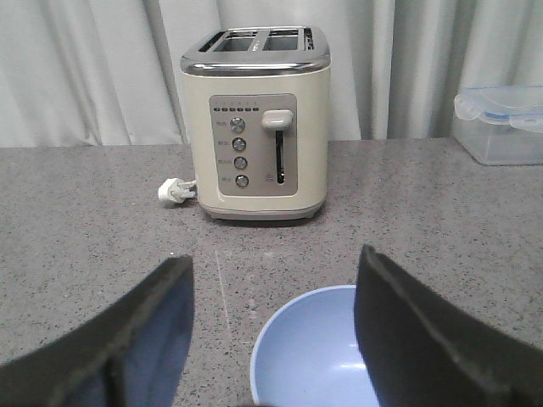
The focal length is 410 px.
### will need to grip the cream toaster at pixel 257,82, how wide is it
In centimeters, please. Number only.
14.2

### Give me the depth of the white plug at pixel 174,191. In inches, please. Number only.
19.7

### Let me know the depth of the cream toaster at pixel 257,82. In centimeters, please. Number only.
38.2

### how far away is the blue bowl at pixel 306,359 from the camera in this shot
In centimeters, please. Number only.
29.1

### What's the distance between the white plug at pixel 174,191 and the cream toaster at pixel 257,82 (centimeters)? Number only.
18.7

